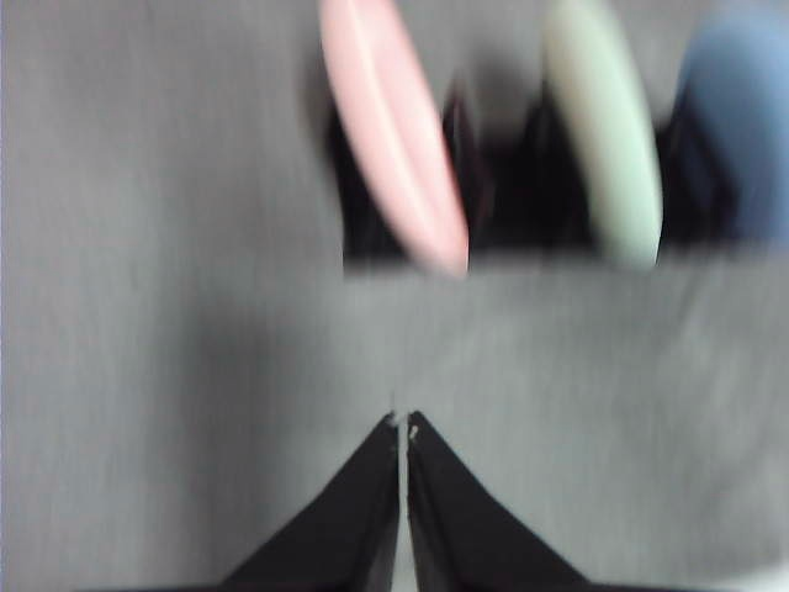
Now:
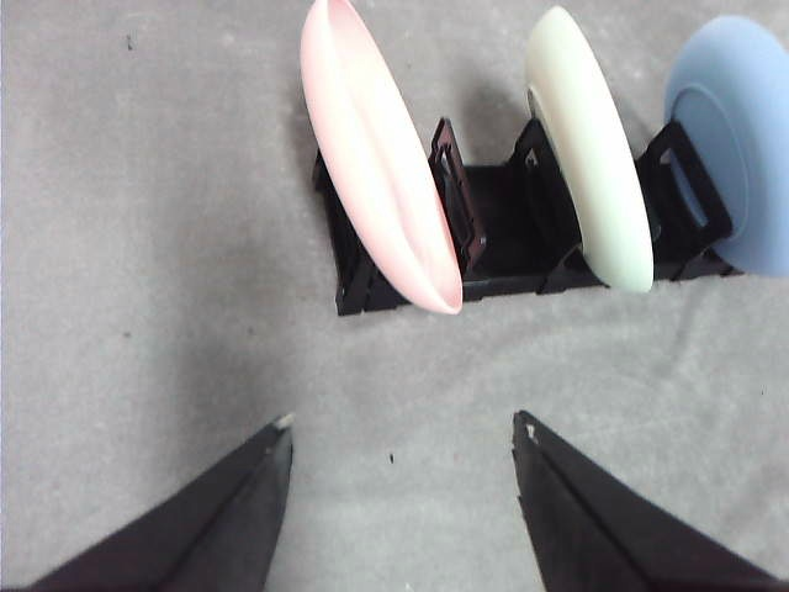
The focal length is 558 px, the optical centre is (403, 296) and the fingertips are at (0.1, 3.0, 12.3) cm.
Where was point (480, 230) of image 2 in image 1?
[489, 190]
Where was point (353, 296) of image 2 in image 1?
[359, 249]
